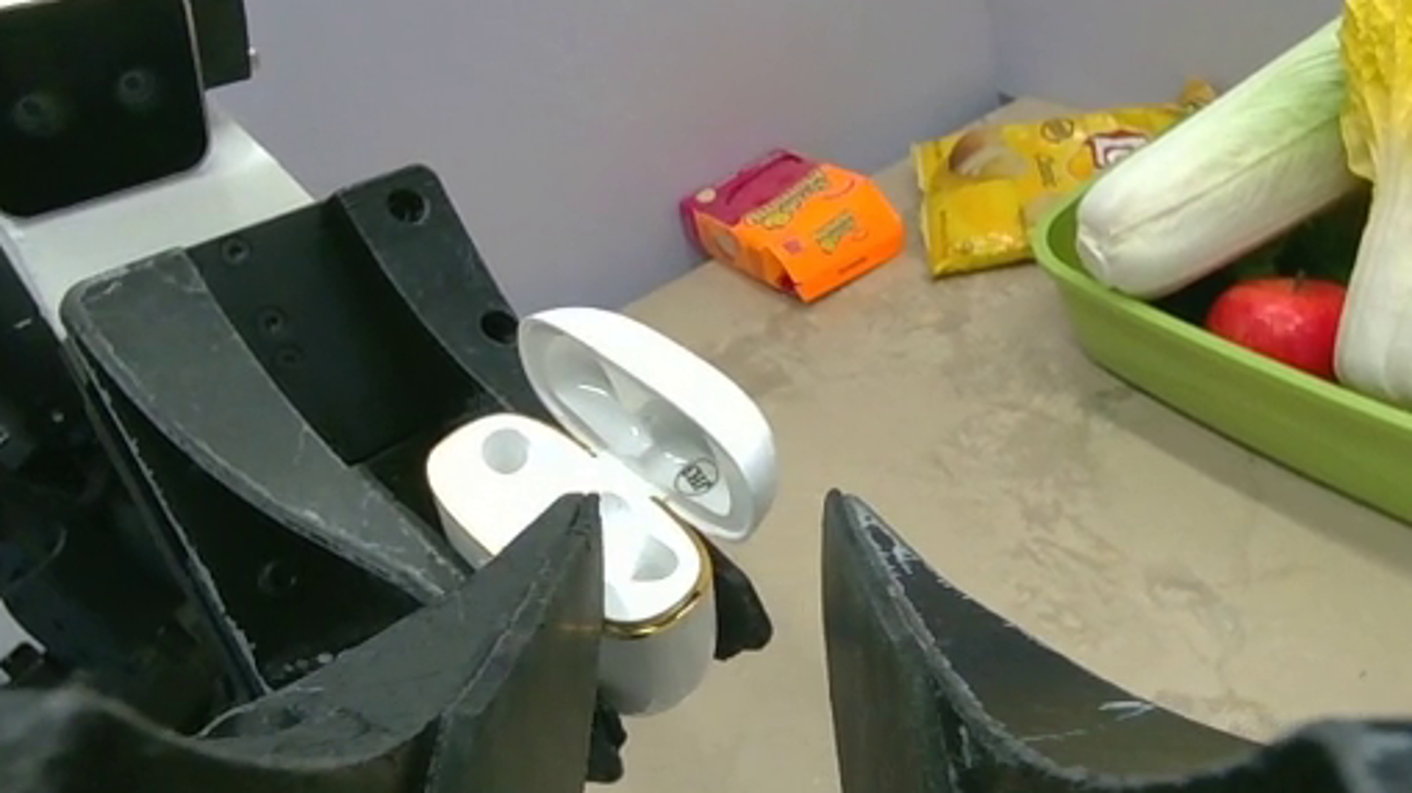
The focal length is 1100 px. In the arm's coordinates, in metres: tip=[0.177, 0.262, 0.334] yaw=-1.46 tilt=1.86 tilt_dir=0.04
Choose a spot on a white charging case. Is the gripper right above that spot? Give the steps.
White charging case: at (675, 450)
Spot straight below the gripper: (717, 543)
Gap right in the image ≈ -0.005 m
Gap up in the image ≈ 0.018 m
Image right, in the arm's axes = (cos(yaw), sin(yaw)) = (cos(-1.46), sin(-1.46)) = (0.111, -0.994)
Image up, in the arm's axes = (-sin(yaw), cos(yaw)) = (0.994, 0.111)
Move = gap right × image right + gap up × image up = -0.005 × (0.111, -0.994) + 0.018 × (0.994, 0.111) = (0.017, 0.007) m
New position = tip + move = (0.177, 0.262) + (0.017, 0.007) = (0.194, 0.269) m
Distance to move = √(0.017² + 0.007²) = 0.018 m
Lined up (within 0.02 m)? 0.018 < 0.02, so yes
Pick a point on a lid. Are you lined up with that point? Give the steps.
Lid: at (625, 389)
Spot straight below the gripper: (717, 543)
Gap right in the image ≈ -0.010 m
Gap up in the image ≈ 0.024 m
Image right, in the arm's axes = (cos(yaw), sin(yaw)) = (cos(-1.46), sin(-1.46)) = (0.111, -0.994)
Image up, in the arm's axes = (-sin(yaw), cos(yaw)) = (0.994, 0.111)
Move = gap right × image right + gap up × image up = -0.010 × (0.111, -0.994) + 0.024 × (0.994, 0.111) = (0.023, 0.013) m
New position = tip + move = (0.177, 0.262) + (0.023, 0.013) = (0.200, 0.275) m
Distance to move = √(0.023² + 0.013²) = 0.026 m
Lined up (within 0.02 m)? 0.026 ≥ 0.02, so no
